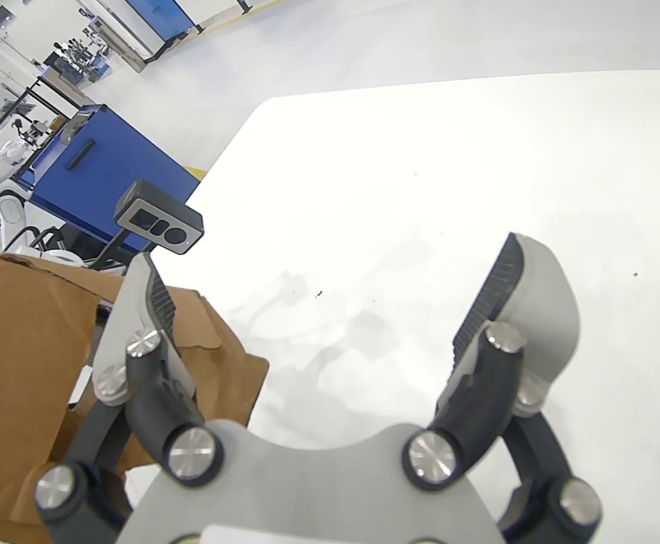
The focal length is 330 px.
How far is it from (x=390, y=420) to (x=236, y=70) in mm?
3427

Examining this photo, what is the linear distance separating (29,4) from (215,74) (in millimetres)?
3811

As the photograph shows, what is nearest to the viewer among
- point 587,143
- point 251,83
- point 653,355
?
point 653,355

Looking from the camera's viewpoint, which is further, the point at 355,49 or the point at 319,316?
the point at 355,49

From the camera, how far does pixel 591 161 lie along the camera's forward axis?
348 mm

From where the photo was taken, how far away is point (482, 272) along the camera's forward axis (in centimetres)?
34.8

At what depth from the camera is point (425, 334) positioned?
13.60 inches

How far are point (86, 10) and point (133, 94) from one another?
1561mm

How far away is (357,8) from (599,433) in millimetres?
3004

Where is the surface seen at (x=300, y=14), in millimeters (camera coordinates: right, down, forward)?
(-252, -2443, 2850)

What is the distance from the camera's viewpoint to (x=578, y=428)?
0.859ft

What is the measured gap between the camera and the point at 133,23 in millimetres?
4308

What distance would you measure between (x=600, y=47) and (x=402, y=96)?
4.196ft

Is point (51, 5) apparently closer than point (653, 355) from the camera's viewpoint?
No

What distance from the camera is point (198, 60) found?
12.095ft

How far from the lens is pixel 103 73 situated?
463.2 cm

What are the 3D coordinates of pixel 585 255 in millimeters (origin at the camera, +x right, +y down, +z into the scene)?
(235, -15, 311)

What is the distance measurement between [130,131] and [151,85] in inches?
156.86

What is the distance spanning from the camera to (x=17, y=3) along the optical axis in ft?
12.35

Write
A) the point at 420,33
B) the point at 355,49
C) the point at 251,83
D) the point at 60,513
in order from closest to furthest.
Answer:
1. the point at 60,513
2. the point at 420,33
3. the point at 355,49
4. the point at 251,83

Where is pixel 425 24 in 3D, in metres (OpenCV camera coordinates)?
(0.581, -1.452, 1.819)

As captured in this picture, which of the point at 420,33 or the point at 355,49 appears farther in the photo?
the point at 355,49

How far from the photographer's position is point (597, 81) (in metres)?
0.39
